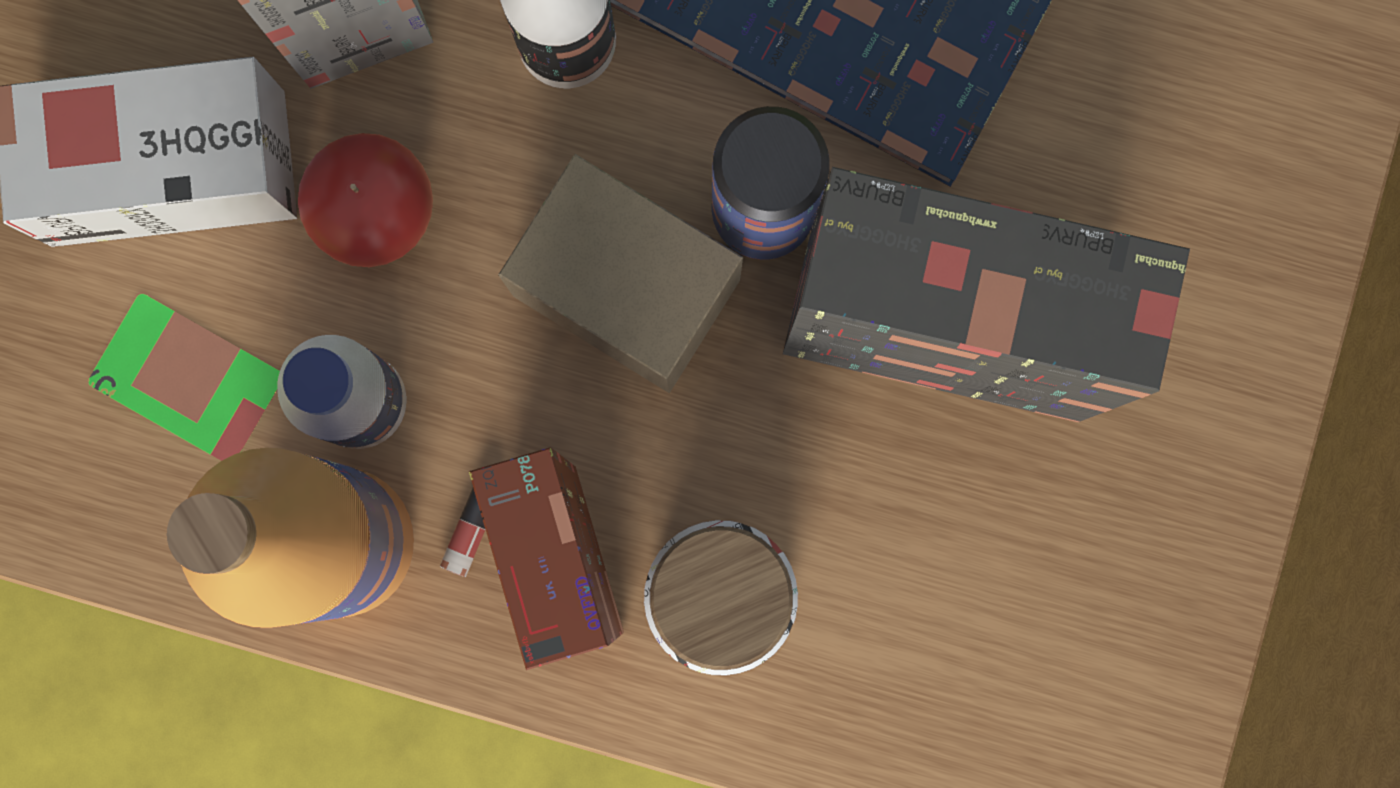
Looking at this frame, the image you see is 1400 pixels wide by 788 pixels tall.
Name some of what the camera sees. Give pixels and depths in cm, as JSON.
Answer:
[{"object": "box", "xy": [622, 273], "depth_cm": 105.1}]

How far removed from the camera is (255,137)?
1064 millimetres

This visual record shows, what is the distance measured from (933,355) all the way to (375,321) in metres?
0.308

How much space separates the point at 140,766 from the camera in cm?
185.9

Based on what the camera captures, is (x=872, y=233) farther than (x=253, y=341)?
No

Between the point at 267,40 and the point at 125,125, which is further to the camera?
the point at 267,40

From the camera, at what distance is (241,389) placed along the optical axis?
1.135 meters

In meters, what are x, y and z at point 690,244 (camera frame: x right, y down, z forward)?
(-0.004, -0.070, 1.052)

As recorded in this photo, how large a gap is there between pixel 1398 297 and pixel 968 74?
1.799ft

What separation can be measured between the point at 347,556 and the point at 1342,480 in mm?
854

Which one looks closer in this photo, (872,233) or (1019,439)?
(872,233)

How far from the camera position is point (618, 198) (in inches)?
41.50

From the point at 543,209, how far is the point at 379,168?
91 millimetres

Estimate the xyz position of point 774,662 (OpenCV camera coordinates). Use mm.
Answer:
(38, 135, 1125)

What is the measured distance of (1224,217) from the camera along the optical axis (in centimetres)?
114.2

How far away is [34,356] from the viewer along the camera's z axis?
1137 millimetres

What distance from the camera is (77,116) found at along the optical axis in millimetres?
1065

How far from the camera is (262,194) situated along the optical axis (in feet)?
3.495
